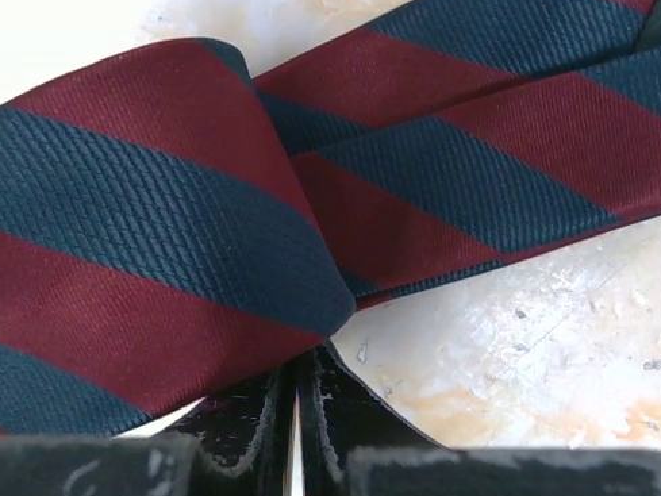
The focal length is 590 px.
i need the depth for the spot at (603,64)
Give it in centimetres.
The camera is 12.2 cm from the spot at (603,64).
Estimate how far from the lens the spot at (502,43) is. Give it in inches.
The depth is 5.0 in.
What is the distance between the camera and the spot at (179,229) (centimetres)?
Its depth is about 8.7 cm.
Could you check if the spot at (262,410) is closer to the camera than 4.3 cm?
nope
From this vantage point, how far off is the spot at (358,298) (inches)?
It's 5.5 in away.
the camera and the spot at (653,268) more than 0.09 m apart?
yep
